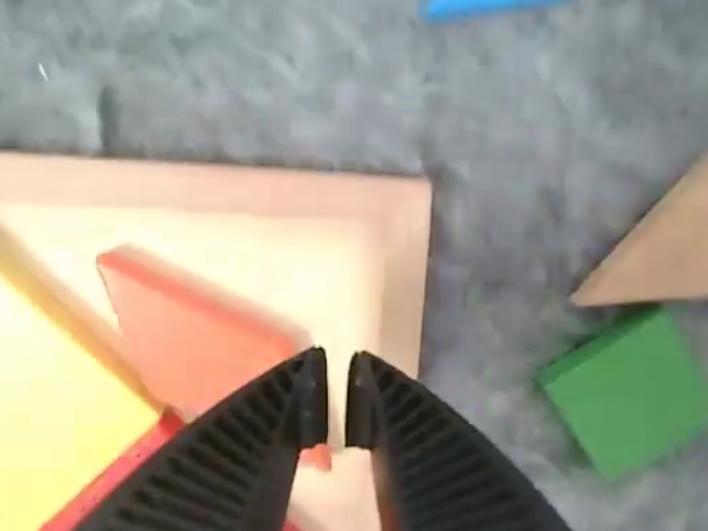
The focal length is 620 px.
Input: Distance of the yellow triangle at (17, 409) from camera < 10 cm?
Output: no
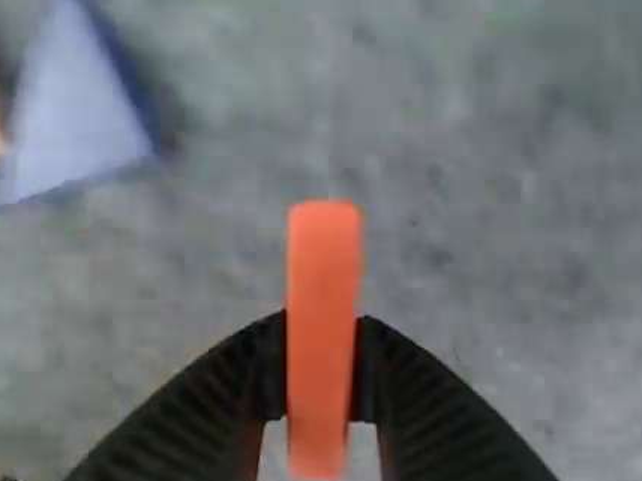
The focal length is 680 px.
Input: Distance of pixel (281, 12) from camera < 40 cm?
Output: yes
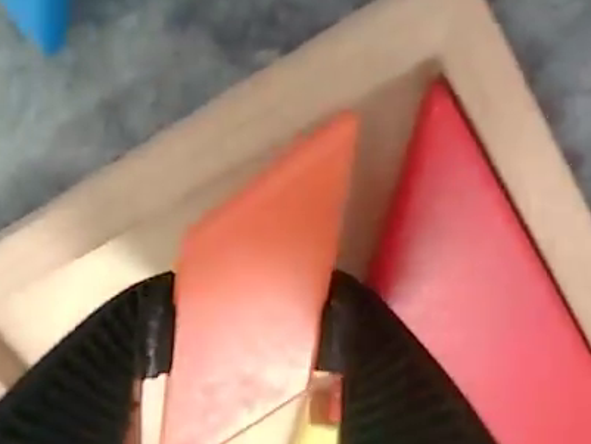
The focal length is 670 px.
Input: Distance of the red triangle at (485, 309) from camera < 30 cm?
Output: yes
